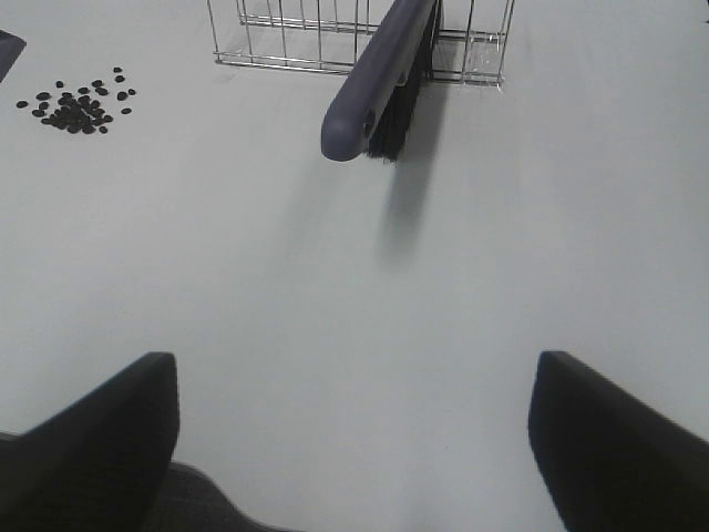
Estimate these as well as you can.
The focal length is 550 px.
Depth check: which is nearer the camera, the spot at x=368, y=119 or the spot at x=100, y=83?
Answer:
The spot at x=368, y=119 is nearer.
Can you tell how far the spot at x=299, y=221 is from the camera? No need to be exact.
Answer:
The depth is 18 inches.
Camera distance of the spot at x=51, y=392? No need to be exact.
Answer:
That's 14 inches.
